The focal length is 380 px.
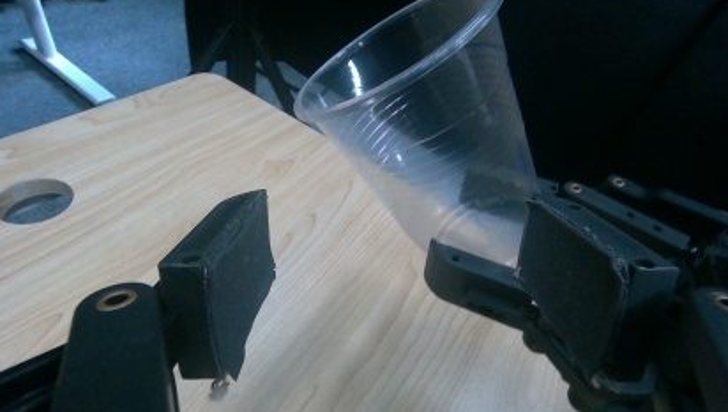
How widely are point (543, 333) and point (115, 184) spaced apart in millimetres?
341

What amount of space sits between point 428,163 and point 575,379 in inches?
3.21

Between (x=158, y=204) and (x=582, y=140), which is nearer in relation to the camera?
(x=158, y=204)

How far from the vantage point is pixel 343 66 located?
0.147m

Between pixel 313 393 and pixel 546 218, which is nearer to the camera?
pixel 546 218

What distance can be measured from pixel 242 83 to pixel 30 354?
4.442 ft

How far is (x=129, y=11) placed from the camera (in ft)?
5.936

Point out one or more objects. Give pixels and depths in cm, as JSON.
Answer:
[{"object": "cup", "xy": [428, 126], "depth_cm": 11.1}]

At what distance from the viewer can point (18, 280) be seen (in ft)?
0.822

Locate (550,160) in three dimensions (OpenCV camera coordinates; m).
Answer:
(0.503, -0.124, 1.038)

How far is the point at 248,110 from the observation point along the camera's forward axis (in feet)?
1.452

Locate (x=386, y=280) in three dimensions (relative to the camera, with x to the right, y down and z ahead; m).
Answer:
(0.018, 0.062, 0.320)

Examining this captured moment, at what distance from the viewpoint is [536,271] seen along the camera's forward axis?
95 millimetres

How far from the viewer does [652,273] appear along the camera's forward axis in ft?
0.218

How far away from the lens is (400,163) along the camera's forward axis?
0.389 ft

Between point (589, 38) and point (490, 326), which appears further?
point (589, 38)

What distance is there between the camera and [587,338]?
0.261 ft

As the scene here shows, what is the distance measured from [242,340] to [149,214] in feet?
0.897
